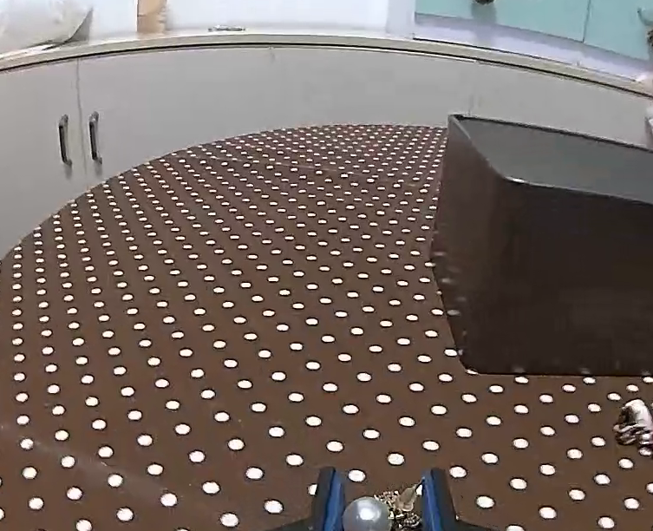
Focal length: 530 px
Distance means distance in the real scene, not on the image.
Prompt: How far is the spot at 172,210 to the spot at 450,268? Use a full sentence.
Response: The Euclidean distance from the spot at 172,210 to the spot at 450,268 measures 16.1cm.

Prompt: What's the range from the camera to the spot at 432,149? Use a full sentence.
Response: In this image, the depth of the spot at 432,149 is roughly 43.4cm.

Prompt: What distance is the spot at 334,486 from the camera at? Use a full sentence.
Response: From the lens, the spot at 334,486 is about 10.6cm away.

